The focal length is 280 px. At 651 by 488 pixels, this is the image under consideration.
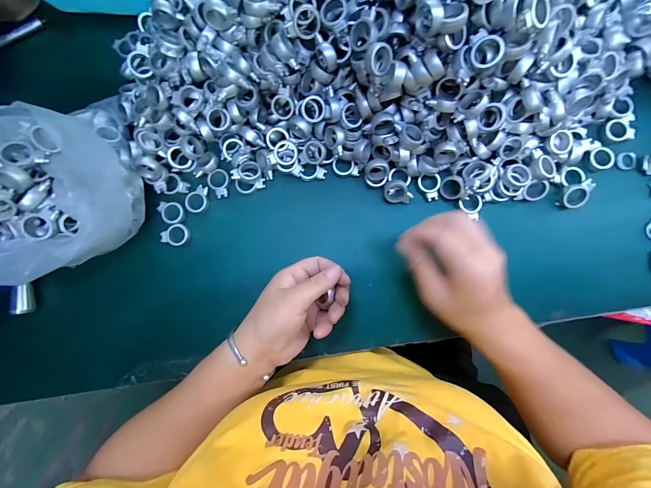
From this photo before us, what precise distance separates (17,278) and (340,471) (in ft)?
1.070

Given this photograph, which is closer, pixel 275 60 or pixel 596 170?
pixel 275 60

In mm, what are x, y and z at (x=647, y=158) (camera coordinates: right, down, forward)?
(362, -96, 318)

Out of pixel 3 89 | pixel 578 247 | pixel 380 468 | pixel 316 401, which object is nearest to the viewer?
pixel 380 468

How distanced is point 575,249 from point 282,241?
34.0 centimetres

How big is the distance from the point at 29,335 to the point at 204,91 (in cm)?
36.9

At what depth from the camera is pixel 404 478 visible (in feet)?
0.555

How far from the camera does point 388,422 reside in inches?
8.06

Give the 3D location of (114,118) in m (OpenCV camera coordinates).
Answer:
(-0.245, -0.146, 0.328)

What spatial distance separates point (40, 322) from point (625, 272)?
69.6cm

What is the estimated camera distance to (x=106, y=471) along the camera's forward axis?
0.794 feet

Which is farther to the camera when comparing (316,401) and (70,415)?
(70,415)

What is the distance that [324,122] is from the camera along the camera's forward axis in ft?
1.019

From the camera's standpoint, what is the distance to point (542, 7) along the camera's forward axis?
0.776 ft

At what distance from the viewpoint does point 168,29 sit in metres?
0.305

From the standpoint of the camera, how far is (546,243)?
327 mm

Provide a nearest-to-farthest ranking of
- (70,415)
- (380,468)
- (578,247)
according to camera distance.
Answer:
(380,468)
(578,247)
(70,415)

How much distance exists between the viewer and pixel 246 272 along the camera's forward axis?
1.152 feet

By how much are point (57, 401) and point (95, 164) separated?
138.5 cm

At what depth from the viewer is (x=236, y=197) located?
0.341 meters

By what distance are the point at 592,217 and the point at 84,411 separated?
5.141 ft

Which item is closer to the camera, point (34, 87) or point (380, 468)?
point (380, 468)

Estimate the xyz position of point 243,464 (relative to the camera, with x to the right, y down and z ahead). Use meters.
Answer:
(-0.052, 0.139, 0.179)
